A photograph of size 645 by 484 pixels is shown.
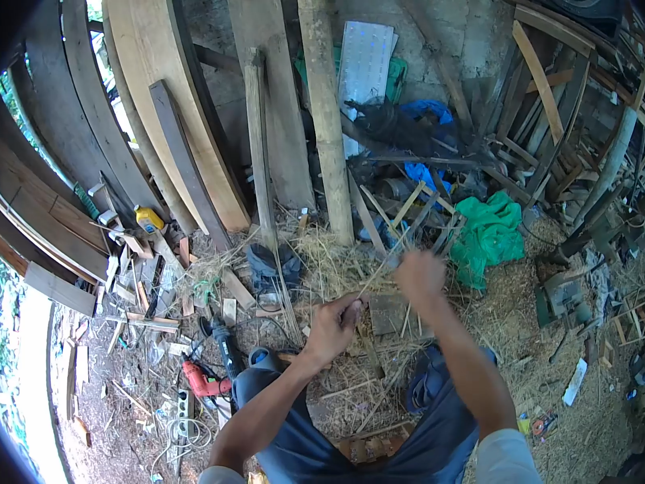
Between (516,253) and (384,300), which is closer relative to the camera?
(384,300)

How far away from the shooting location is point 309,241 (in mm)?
913

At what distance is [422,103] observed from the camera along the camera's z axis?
112.7 centimetres

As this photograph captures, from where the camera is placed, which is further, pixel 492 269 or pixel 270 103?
pixel 492 269

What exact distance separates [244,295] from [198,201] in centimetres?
39.9

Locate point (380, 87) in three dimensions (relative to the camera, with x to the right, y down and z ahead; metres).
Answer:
(0.242, -0.679, 0.914)

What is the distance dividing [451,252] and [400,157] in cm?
41.4

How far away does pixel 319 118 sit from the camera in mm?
659

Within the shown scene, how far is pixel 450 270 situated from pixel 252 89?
90.9 centimetres

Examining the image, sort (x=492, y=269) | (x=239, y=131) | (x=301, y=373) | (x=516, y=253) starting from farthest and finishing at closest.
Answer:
(x=239, y=131) > (x=492, y=269) > (x=516, y=253) > (x=301, y=373)

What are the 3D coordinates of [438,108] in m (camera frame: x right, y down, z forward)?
(0.602, -0.719, 1.086)

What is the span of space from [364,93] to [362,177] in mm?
403

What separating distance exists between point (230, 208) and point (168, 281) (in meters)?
0.469

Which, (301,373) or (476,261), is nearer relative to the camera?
(301,373)

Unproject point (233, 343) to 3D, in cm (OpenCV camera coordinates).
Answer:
(-34.7, 38.6, 85.8)

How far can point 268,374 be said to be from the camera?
0.399 metres

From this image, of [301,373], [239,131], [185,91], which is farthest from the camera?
[239,131]

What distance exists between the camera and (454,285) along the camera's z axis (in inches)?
31.93

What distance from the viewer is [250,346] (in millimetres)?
841

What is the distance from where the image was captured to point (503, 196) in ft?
2.472

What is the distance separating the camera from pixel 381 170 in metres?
1.114

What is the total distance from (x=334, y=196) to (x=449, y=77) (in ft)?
2.611

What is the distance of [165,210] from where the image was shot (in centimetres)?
112.8
